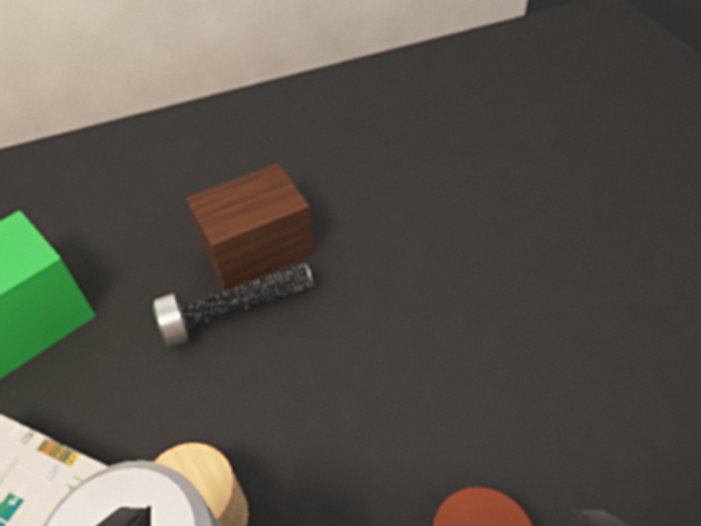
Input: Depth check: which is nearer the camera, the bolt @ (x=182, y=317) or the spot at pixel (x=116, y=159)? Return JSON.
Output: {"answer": "bolt @ (x=182, y=317)"}
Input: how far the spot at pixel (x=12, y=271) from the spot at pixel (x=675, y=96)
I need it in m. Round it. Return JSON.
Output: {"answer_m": 0.50}
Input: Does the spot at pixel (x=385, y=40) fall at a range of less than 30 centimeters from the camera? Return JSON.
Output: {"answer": false}
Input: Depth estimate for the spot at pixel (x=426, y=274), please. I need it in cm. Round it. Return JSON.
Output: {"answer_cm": 41}
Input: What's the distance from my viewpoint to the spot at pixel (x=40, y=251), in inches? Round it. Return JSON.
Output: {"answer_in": 14}
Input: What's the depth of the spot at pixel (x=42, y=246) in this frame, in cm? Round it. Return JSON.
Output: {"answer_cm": 36}
